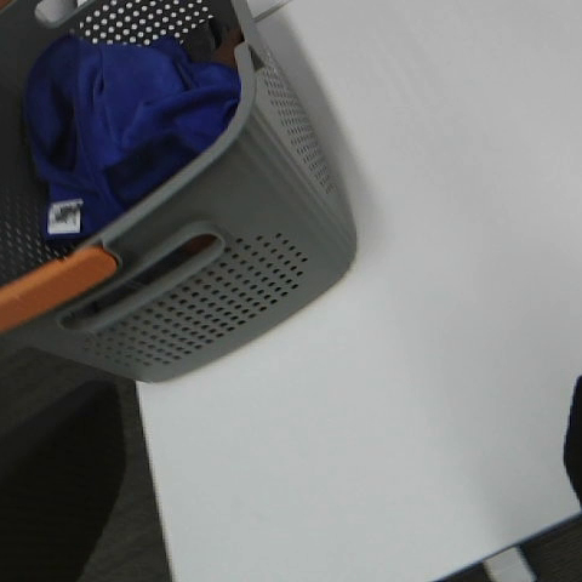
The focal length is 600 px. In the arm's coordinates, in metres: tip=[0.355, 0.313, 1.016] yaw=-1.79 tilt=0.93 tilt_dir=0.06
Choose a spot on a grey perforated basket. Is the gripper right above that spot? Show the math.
Grey perforated basket: at (239, 279)
Going straight down, the gripper lands at: (502, 549)
Error right in the image ≈ -0.151 m
Error up in the image ≈ 0.167 m
Image right, in the arm's axes = (cos(yaw), sin(yaw)) = (cos(-1.79), sin(-1.79)) = (-0.217, -0.976)
Image up, in the arm's axes = (-sin(yaw), cos(yaw)) = (0.976, -0.217)
Move = error right × image right + error up × image up = -0.151 × (-0.217, -0.976) + 0.167 × (0.976, -0.217) = (0.196, 0.111) m
Target = tip + move = (0.355, 0.313) + (0.196, 0.111) = (0.551, 0.424) m
Length of the move = √(0.196² + 0.111²) = 0.225 m
Lined up (within 0.02 m)? 0.225 ≥ 0.02, so no
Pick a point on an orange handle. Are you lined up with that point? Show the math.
Orange handle: at (32, 297)
Going straight down, the gripper lands at: (502, 549)
Error right in the image ≈ -0.230 m
Error up in the image ≈ 0.122 m
Image right, in the arm's axes = (cos(yaw), sin(yaw)) = (cos(-1.79), sin(-1.79)) = (-0.217, -0.976)
Image up, in the arm's axes = (-sin(yaw), cos(yaw)) = (0.976, -0.217)
Move = error right × image right + error up × image up = -0.230 × (-0.217, -0.976) + 0.122 × (0.976, -0.217) = (0.169, 0.198) m
Target = tip + move = (0.355, 0.313) + (0.169, 0.198) = (0.524, 0.511) m
Length of the move = √(0.169² + 0.198²) = 0.260 m
Lined up (within 0.02 m)? 0.260 ≥ 0.02, so no
